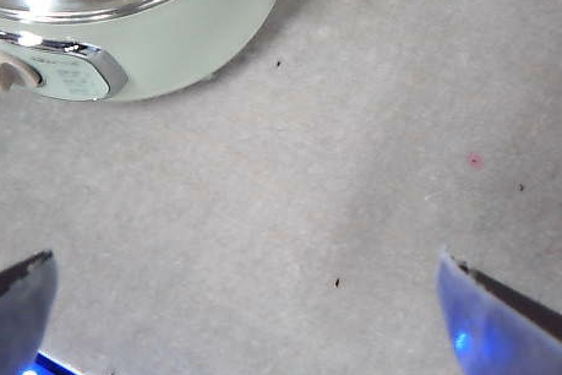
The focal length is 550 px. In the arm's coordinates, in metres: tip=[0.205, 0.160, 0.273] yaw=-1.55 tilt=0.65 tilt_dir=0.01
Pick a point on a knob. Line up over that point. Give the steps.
Knob: pixel (5, 70)
Spot straight below the gripper: (251, 311)
Gap right in the image ≈ -0.143 m
Gap up in the image ≈ 0.130 m
Image right, in the arm's axes = (cos(yaw), sin(yaw)) = (cos(-1.55), sin(-1.55)) = (0.021, -1.000)
Image up, in the arm's axes = (-sin(yaw), cos(yaw)) = (1.000, 0.021)
Move = gap right × image right + gap up × image up = -0.143 × (0.021, -1.000) + 0.130 × (1.000, 0.021) = (0.127, 0.146) m
Target = tip + move = (0.205, 0.160) + (0.127, 0.146) = (0.332, 0.306) m
Length of the move = √(0.127² + 0.146²) = 0.194 m
Lined up before the move (within 0.02 m)? 0.194 ≥ 0.02, so no
